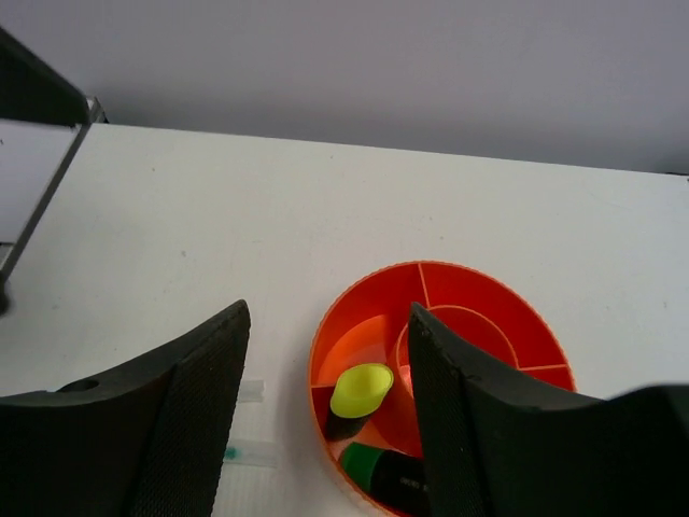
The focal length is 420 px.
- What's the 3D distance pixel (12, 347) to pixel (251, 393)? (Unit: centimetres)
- about 18.5 centimetres
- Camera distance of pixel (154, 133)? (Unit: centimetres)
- about 44.6 centimetres
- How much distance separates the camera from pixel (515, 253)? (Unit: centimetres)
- about 39.8 centimetres
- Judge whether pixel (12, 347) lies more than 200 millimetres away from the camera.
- yes
